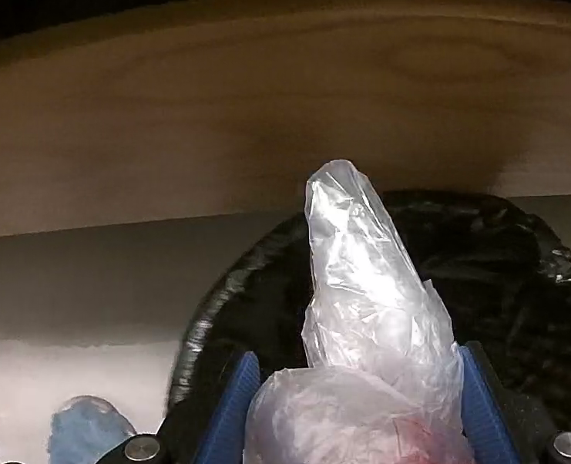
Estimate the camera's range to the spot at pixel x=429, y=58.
15.1 centimeters
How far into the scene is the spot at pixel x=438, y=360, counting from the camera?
10.3 centimeters
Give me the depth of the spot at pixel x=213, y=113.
18.1 centimeters
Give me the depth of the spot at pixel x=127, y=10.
13.3 centimeters
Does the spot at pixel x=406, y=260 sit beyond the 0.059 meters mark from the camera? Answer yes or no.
Yes
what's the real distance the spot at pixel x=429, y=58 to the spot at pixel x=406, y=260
7.7 centimeters
